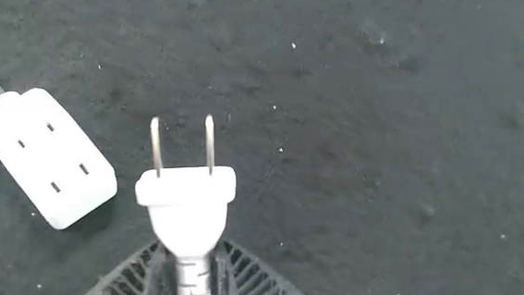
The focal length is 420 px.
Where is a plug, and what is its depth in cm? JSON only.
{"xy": [186, 202], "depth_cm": 10.9}
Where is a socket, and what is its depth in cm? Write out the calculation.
Pixel: (46, 155)
Endpoints: (1, 94), (92, 210)
Size in pixels = √((92 - 1)² + (210 - 94)²) = 147 px
Actual size ≈ 5.6 cm
Depth = focal length × actual size / size in pixels = 420 × 5.6 / 147 = 16.0 cm
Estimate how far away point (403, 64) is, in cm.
23.8
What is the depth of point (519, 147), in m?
0.237
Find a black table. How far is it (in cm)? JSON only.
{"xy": [377, 118], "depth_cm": 22.2}
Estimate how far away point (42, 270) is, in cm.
16.3
